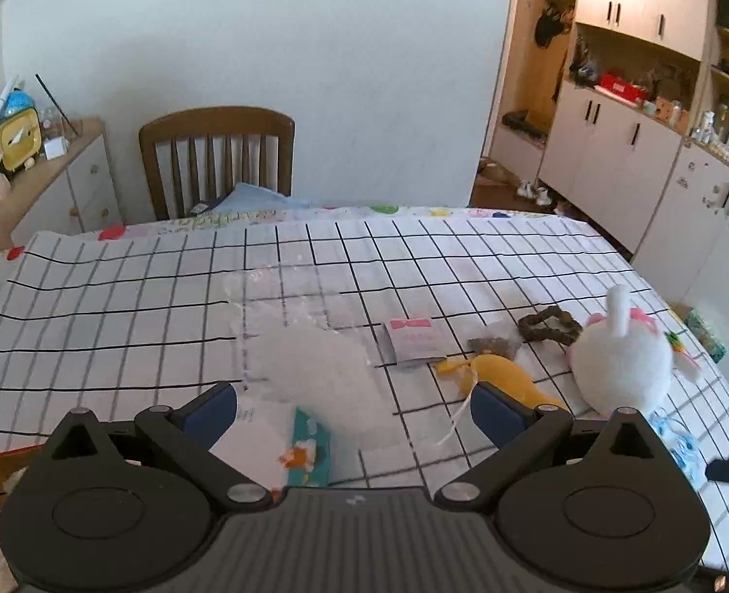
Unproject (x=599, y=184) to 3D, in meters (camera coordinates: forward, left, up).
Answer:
(1.901, -1.502, 0.710)

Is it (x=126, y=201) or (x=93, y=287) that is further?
(x=126, y=201)

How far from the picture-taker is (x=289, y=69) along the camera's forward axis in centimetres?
89.2

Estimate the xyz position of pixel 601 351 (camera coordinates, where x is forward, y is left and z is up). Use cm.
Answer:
(25.9, -20.1, -4.6)

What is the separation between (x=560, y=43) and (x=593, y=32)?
0.500 metres

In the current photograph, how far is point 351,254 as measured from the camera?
419 millimetres

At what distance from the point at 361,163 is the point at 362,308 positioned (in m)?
0.930

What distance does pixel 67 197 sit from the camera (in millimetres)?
592

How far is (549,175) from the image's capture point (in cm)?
232.0

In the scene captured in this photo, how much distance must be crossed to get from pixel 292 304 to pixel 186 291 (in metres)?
0.114

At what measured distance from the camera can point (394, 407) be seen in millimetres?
274

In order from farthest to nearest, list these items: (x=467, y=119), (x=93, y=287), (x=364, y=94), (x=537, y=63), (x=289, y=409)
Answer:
(x=537, y=63), (x=467, y=119), (x=364, y=94), (x=93, y=287), (x=289, y=409)

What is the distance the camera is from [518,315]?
14.65 inches

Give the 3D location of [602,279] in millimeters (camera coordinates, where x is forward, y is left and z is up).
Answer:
(447, -345, 24)

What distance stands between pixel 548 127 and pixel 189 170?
2.494m

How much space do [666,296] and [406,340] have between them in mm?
2095

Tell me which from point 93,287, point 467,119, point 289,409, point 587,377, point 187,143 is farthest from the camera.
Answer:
point 467,119

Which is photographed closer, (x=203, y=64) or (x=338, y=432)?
(x=338, y=432)

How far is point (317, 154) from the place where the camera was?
1099 millimetres

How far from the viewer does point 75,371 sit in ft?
0.819

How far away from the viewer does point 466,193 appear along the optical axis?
54.30 inches

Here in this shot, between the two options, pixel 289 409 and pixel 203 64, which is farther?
pixel 203 64
